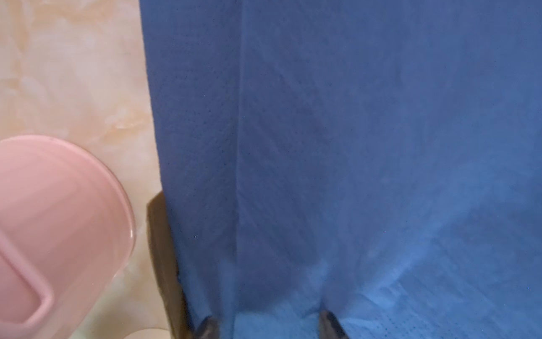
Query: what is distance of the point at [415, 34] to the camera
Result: Estimated at 81 mm.
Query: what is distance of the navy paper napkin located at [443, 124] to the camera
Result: Estimated at 86 mm.
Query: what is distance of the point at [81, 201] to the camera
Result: Estimated at 128 mm.
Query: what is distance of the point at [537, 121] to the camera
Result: Estimated at 86 mm.
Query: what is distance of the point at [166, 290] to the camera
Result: Estimated at 109 mm.
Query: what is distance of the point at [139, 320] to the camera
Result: Estimated at 178 mm.
